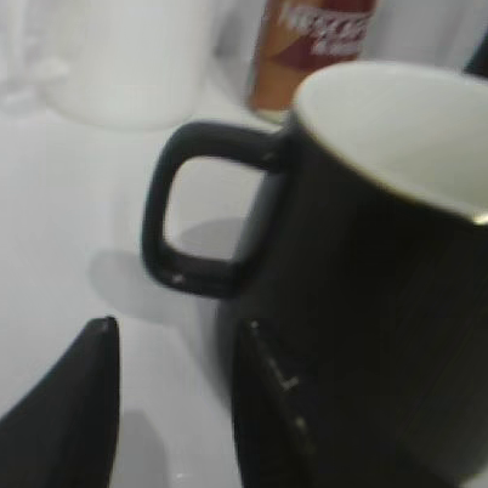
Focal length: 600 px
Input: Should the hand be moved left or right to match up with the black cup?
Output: right
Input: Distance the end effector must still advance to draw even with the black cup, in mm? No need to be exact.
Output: 8mm
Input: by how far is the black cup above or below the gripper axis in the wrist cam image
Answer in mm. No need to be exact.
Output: up by 22mm
